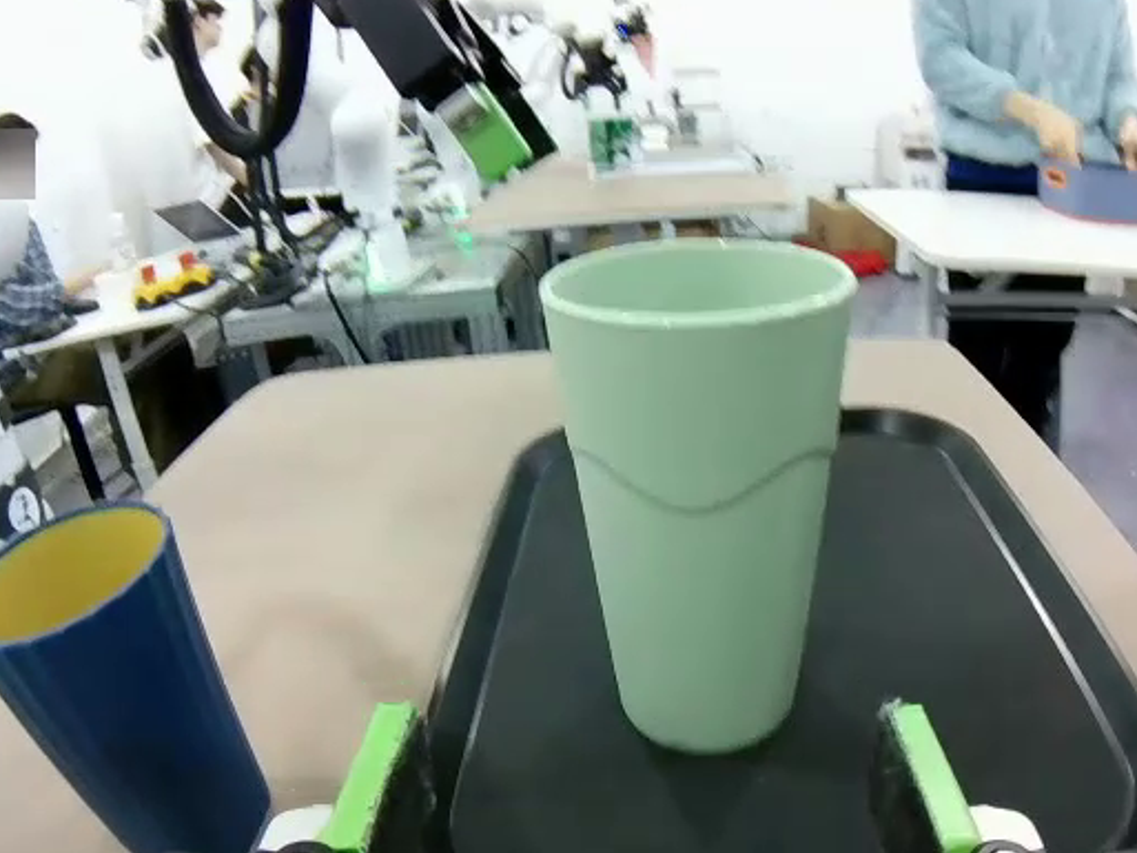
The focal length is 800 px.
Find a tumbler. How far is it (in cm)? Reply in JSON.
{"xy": [699, 475], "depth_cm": 20.7}
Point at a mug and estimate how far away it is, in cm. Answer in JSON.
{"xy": [98, 674], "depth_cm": 17.4}
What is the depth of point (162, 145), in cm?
321.9
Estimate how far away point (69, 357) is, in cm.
171.7
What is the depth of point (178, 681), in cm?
20.1
